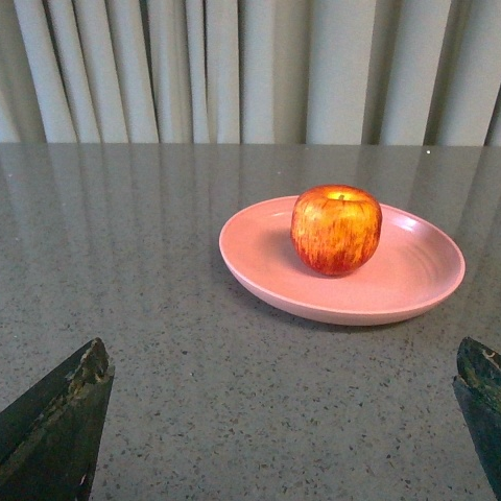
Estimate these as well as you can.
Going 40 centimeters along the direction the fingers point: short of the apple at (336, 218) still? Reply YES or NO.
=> NO
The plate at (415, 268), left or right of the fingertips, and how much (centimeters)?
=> Right: 14.0 centimeters
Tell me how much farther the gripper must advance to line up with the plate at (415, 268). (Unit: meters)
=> 0.216 meters
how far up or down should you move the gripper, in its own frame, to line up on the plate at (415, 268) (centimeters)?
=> Down: 11.2 centimeters
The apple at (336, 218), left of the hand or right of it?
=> Right
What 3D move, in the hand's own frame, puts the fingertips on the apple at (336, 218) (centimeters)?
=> Right: 6.3 centimeters, down: 5.8 centimeters, forward: 19.8 centimeters
